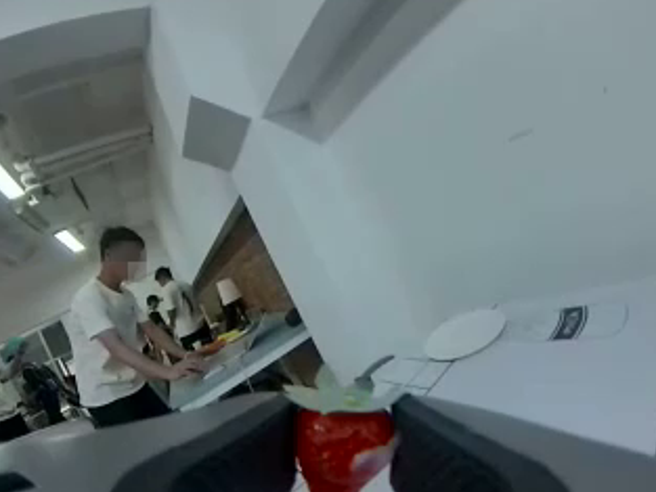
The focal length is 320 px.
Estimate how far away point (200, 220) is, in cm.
233.1
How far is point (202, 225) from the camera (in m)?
2.329
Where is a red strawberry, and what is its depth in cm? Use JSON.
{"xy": [344, 457], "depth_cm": 8.9}
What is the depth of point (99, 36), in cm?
92.6
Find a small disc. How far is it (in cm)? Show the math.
Pixel: (468, 336)
Edges: (424, 351), (506, 318)
Apparent span = sqrt((506 - 424)**2 + (351 - 318)**2) = 88 px
True span ~ 15.6 cm
Depth = focal length * true span / apparent span = 320 * 15.6 / 88 = 56.7 cm
